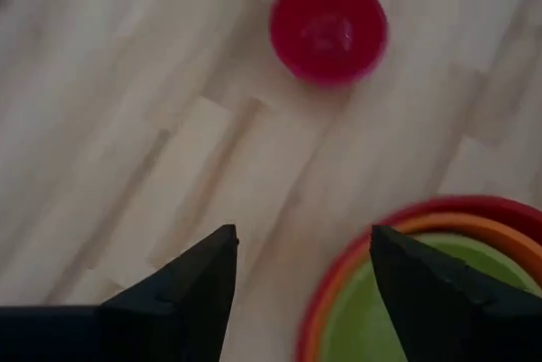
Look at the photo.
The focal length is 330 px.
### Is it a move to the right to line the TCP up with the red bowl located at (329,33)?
Yes.

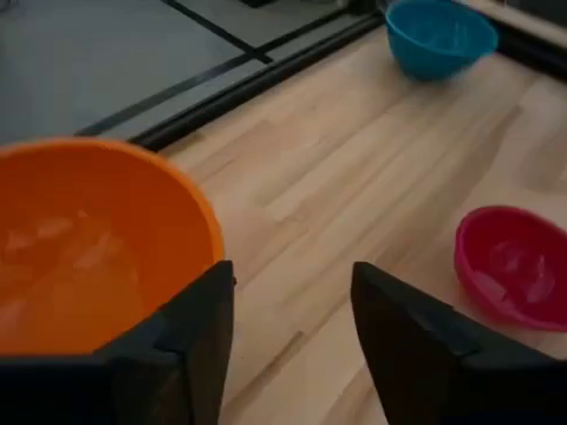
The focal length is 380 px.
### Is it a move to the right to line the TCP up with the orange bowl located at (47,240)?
No.

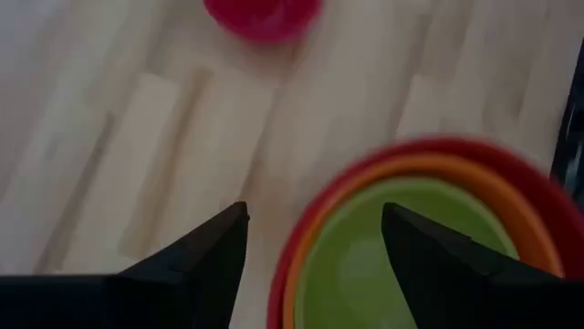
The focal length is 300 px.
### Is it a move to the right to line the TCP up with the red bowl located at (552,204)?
Yes.

